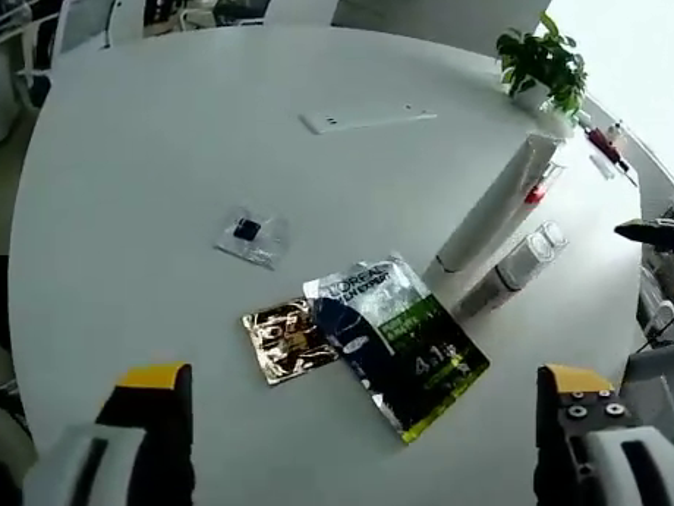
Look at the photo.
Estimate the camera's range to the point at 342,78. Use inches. 22.3 in
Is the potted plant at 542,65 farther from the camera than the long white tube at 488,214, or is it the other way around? The potted plant
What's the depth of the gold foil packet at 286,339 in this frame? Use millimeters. 239 mm
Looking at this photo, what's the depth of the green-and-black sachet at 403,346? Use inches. 10.0 in
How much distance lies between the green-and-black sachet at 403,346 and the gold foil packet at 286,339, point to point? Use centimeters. 9.9 cm
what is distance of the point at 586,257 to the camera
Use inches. 16.3 in
